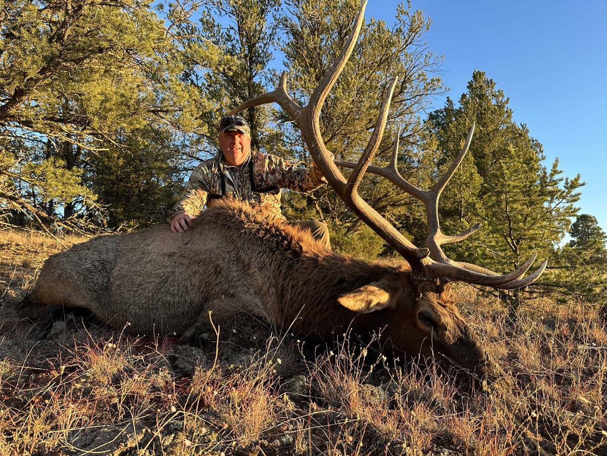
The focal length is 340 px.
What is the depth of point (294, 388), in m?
2.31
